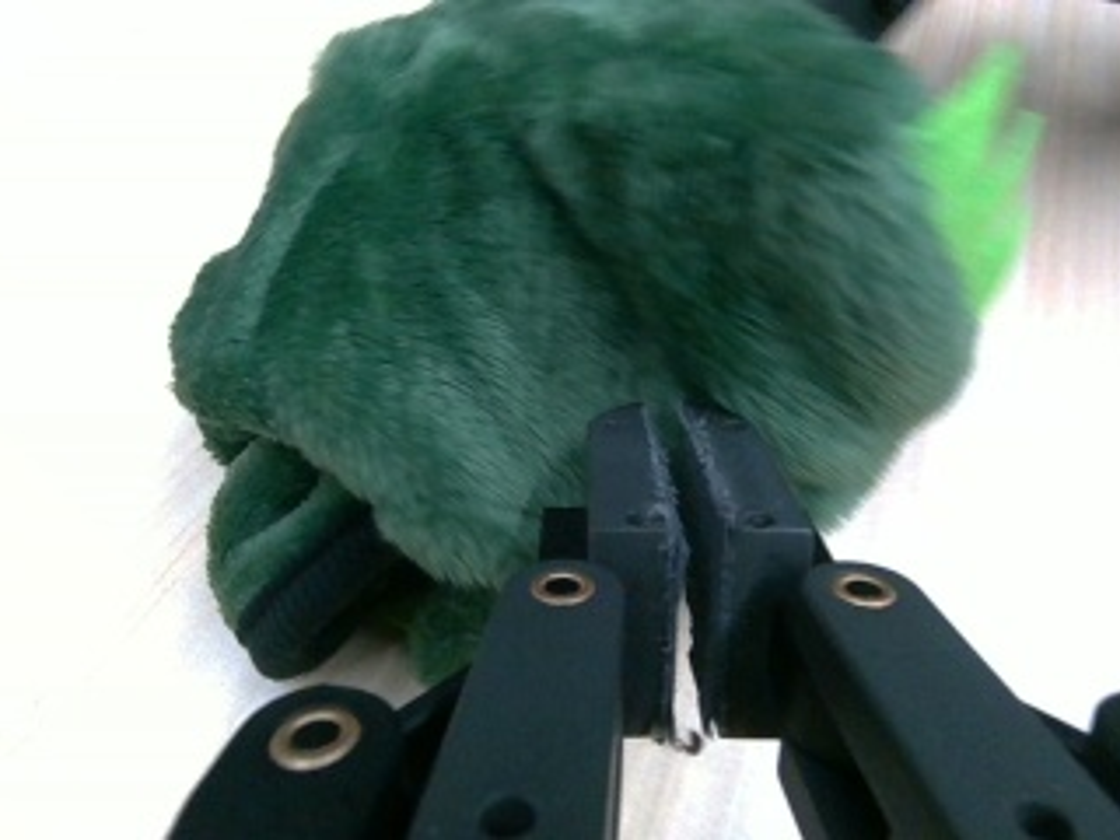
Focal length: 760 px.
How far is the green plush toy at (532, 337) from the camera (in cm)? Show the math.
Physical size ≈ 12.5 cm
Edges: (173, 337), (971, 337)
Size in the image = 971 − 173 = 798 px
Depth = focal length × physical size / size in the image = 760 × 12.5 / 798 = 11.9 cm
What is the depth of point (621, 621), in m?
0.067
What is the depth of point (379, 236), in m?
0.115
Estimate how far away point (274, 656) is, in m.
0.124
